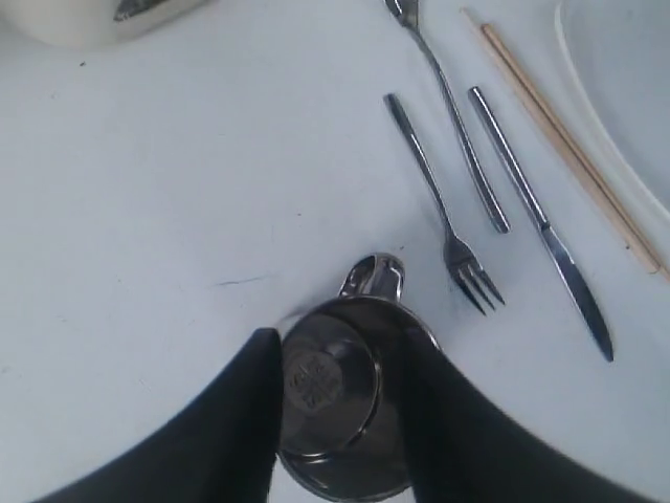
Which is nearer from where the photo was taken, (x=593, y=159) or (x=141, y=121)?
(x=141, y=121)

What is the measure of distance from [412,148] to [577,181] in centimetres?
12.8

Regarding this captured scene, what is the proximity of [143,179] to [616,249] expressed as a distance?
32.4 centimetres

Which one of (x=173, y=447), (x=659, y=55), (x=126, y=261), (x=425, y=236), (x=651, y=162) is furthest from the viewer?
(x=659, y=55)

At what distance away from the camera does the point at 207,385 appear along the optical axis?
90mm

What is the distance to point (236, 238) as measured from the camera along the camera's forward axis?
0.957ft

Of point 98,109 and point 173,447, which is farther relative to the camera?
point 98,109

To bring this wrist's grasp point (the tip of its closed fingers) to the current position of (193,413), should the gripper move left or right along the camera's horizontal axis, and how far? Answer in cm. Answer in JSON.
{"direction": "left", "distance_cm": 2.3}

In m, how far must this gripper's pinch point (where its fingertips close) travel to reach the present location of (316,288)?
0.180

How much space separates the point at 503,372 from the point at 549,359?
0.035m

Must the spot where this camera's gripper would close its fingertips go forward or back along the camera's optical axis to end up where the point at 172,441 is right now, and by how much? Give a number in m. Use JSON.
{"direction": "back", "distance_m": 0.047}

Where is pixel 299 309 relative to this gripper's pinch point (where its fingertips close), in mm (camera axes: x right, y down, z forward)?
(-21, 14, 174)

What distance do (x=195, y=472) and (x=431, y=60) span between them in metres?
0.337

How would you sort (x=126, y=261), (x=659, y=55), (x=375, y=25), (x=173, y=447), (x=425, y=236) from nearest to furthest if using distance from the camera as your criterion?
(x=173, y=447) < (x=126, y=261) < (x=425, y=236) < (x=375, y=25) < (x=659, y=55)

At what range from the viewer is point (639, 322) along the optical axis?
0.362 meters

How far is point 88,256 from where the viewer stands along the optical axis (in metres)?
0.265

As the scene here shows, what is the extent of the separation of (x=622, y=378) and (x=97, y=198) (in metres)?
0.341

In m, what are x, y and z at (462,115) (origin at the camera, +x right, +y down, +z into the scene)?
(0.091, -0.079, 0.363)

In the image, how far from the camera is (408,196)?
1.097 ft

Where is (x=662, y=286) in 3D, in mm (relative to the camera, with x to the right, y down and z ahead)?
(237, 42, 376)

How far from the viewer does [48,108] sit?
10.86 inches

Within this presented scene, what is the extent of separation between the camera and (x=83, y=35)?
264mm

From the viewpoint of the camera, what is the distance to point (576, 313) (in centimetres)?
34.6

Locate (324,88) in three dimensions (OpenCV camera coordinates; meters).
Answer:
(-0.006, -0.091, 0.334)

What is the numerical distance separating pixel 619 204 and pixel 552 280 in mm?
77

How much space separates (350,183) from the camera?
0.323 m

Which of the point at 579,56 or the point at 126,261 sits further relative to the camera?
the point at 579,56
